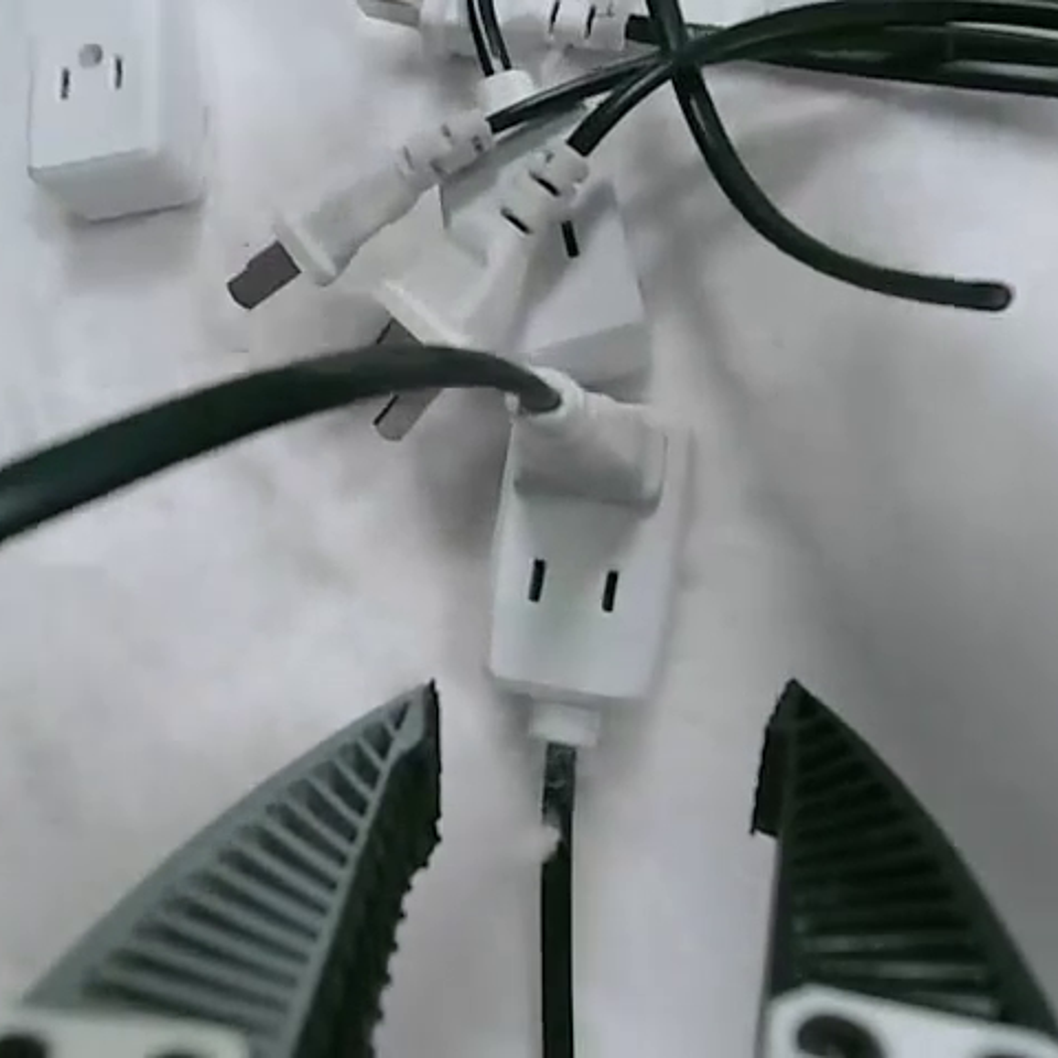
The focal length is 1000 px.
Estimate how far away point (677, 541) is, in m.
0.155
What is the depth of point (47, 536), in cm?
18.8
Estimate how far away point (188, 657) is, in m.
0.178
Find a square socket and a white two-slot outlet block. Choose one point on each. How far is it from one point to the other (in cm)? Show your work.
Square socket: pixel (117, 100), depth ≈ 18.5 cm
White two-slot outlet block: pixel (589, 583), depth ≈ 15.2 cm
Offset in the image plane ≈ 12.0 cm
Depth offset = 18.5 − 15.2 = 3.3 cm
Straight-line distance = √(offset in the image plane² + depth offset²) = √(12.0² + 3.3²) = 12.4 cm
